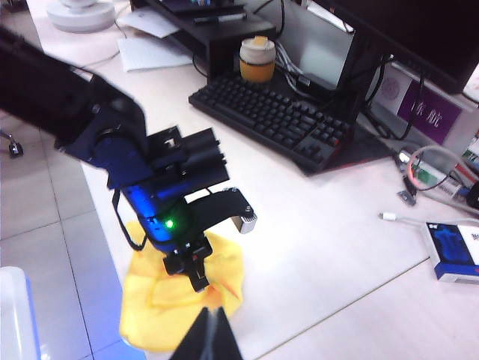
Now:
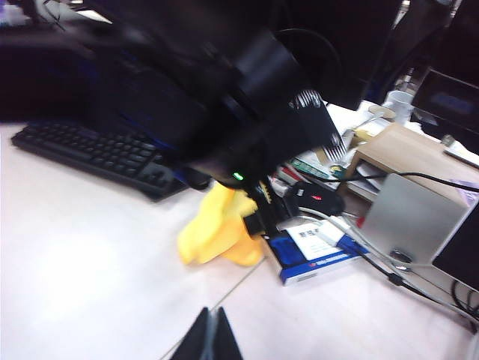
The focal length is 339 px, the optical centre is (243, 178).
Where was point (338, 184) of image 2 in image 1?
out of view
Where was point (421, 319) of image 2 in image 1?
out of view
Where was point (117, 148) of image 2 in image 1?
[278, 117]
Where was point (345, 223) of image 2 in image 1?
out of view
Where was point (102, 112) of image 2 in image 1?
moved
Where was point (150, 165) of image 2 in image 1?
[307, 139]
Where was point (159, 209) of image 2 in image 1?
[311, 184]
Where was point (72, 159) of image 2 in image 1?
[238, 123]
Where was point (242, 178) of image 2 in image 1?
moved
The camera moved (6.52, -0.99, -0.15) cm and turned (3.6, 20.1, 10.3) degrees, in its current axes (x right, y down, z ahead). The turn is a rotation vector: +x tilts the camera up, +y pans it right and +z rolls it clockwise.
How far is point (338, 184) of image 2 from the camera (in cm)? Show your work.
Same point in image 1: out of view, so can't triangulate
Depth ≈ 71.3 cm
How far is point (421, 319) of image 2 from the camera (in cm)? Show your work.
Same point in image 1: out of view, so can't triangulate
Depth ≈ 55.1 cm
